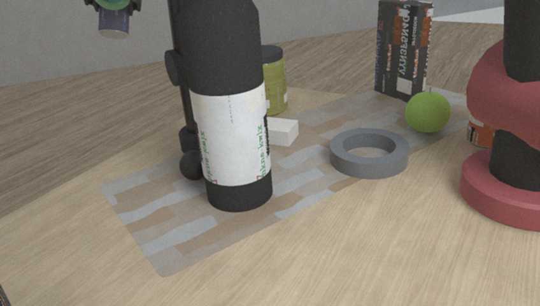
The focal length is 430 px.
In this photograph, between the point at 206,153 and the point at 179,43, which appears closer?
the point at 206,153

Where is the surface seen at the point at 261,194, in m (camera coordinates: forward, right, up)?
(0.538, -0.011, -0.052)

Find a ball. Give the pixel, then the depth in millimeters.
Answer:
(191, 166), 585 millimeters

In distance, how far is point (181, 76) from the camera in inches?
23.96

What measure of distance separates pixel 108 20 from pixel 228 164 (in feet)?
2.054

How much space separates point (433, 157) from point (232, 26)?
361mm

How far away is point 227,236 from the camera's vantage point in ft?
1.629

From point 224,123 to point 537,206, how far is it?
1.138 ft

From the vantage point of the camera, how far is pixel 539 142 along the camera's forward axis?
1.404ft

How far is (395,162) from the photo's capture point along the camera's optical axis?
575 mm

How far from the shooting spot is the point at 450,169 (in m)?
0.590

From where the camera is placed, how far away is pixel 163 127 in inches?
104.54

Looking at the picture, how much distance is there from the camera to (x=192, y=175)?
590 mm

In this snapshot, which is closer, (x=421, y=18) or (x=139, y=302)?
(x=139, y=302)

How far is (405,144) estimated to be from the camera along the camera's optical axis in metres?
0.612

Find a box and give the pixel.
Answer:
[282,131]

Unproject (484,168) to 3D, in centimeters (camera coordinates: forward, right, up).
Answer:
(52.2, 26.3, -1.9)

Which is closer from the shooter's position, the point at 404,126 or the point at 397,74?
the point at 404,126

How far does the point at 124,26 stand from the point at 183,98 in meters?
0.433
